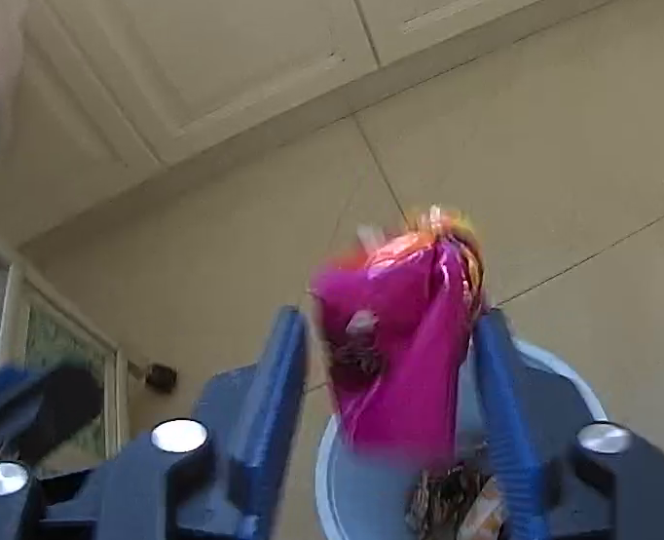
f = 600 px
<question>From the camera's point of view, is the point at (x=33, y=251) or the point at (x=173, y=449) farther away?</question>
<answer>point at (x=33, y=251)</answer>
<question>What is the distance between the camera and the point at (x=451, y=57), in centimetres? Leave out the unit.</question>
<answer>106.3</answer>
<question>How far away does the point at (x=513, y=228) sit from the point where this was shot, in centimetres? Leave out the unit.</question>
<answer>86.8</answer>
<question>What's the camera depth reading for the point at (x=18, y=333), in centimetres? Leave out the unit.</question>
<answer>62.0</answer>
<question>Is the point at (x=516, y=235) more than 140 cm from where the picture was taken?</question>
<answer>Nope.</answer>
